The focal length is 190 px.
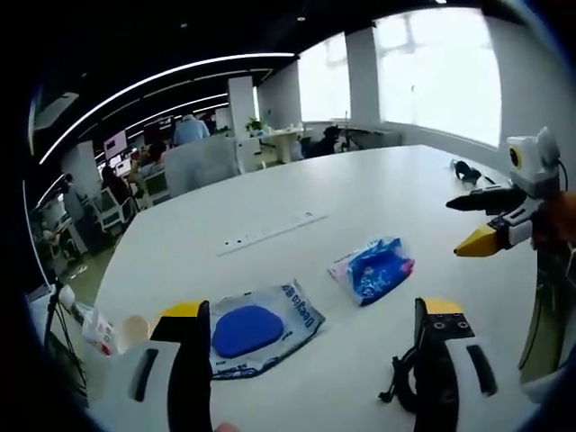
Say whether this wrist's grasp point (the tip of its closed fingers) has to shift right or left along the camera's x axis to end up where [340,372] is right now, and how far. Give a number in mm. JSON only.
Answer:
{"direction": "right", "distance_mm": 46}

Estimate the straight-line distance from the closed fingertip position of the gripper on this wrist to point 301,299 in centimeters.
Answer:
15.7

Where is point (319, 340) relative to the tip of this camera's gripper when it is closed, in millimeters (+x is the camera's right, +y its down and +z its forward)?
(20, 113, 101)

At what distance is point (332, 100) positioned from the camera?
3.032 metres

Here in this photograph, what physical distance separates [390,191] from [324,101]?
3.454m

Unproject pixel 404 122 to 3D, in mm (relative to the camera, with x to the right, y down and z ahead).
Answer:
(1304, -1311, 2044)

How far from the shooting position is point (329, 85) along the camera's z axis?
2.920 meters

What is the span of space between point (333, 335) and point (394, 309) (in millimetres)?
104

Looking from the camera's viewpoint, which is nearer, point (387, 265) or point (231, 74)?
point (387, 265)

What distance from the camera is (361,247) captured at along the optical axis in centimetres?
38.7

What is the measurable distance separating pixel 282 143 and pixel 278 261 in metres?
3.923

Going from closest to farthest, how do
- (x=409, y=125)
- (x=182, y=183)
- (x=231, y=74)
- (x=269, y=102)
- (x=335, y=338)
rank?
(x=335, y=338)
(x=182, y=183)
(x=409, y=125)
(x=231, y=74)
(x=269, y=102)

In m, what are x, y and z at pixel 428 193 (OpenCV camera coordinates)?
(0.448, -0.104, 0.589)

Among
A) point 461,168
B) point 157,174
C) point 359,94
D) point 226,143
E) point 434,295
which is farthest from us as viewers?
point 359,94

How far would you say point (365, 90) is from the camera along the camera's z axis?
7.447 ft

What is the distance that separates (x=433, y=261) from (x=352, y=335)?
9.03 inches

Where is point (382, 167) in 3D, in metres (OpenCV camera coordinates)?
(0.371, -0.264, 0.859)

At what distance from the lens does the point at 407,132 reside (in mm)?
2028

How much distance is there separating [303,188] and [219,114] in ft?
18.997

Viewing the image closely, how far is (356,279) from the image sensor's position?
0.955 feet

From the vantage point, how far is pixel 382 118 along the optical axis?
2.286m

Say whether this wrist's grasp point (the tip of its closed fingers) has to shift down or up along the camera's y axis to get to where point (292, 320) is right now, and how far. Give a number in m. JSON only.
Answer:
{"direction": "down", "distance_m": 0.092}

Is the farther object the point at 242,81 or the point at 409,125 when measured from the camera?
the point at 242,81

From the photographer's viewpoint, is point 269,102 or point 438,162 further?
point 269,102

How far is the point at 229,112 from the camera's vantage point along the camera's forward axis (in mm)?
4597

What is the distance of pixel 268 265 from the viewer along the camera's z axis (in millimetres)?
365

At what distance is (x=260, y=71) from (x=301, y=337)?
20.241 feet
